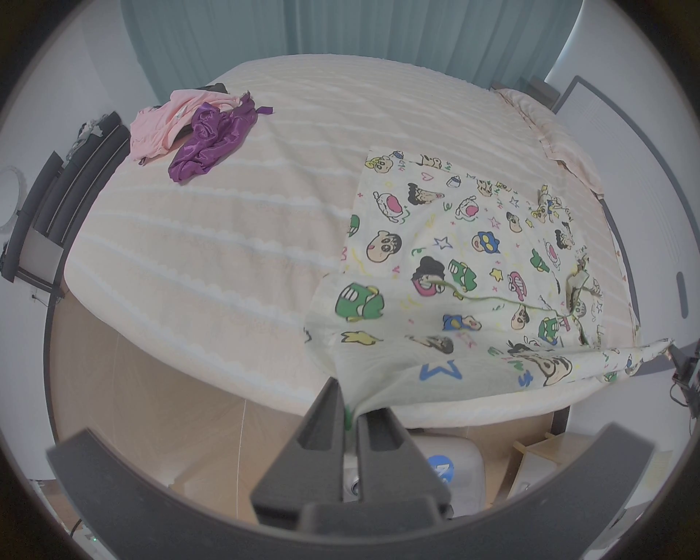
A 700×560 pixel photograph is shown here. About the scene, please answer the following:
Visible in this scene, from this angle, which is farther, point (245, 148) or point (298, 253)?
point (245, 148)

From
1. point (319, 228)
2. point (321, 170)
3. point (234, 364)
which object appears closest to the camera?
point (234, 364)

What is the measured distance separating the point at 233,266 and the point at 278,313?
0.298ft

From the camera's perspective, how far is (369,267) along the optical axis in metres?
0.219

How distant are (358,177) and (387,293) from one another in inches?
7.37

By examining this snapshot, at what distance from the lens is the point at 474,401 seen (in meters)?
0.180

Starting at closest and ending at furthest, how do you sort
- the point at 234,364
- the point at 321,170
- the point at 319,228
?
the point at 234,364
the point at 319,228
the point at 321,170

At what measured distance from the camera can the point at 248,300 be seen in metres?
0.209

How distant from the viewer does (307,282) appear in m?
0.218

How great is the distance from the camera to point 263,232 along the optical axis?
240 mm

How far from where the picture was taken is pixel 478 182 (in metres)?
0.287

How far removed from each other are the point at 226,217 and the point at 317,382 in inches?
10.19

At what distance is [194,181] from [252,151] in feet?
0.414

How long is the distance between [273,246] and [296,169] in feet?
0.475

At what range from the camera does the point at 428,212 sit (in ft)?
0.843

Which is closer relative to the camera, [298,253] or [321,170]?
[298,253]

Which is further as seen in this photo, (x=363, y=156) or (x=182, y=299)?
(x=363, y=156)

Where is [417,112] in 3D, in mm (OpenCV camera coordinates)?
(178, -436, 374)

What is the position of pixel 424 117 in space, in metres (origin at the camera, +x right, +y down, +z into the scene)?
(0.189, -0.408, 0.366)

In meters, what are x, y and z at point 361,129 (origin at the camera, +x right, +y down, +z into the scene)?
(0.025, -0.310, 0.326)

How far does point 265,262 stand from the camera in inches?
8.88

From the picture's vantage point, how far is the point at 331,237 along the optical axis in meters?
0.239

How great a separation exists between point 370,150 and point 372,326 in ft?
0.962
